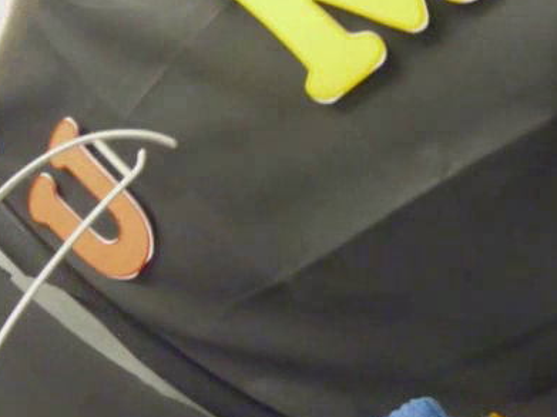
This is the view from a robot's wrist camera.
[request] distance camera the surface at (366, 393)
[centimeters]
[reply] The depth is 89.9 centimeters.
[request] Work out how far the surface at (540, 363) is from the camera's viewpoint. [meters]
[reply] 0.731 meters or so.
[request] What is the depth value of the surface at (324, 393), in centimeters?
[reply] Around 93.5 centimeters.
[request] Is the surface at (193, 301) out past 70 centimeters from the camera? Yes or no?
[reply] Yes.
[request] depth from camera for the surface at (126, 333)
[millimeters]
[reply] That's 1007 millimeters.
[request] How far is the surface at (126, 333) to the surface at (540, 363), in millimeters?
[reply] It comes to 917 millimeters.
